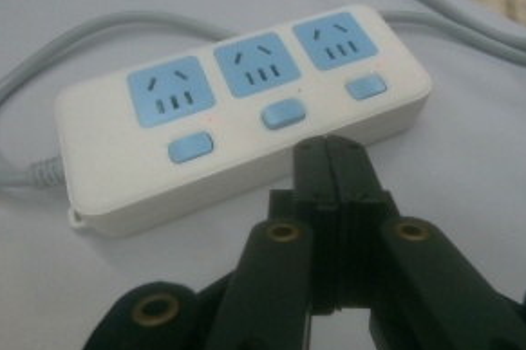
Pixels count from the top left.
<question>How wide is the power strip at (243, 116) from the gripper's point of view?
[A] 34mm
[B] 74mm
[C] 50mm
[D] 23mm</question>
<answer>[B] 74mm</answer>
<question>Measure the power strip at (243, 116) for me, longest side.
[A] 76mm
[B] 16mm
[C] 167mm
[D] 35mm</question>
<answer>[C] 167mm</answer>
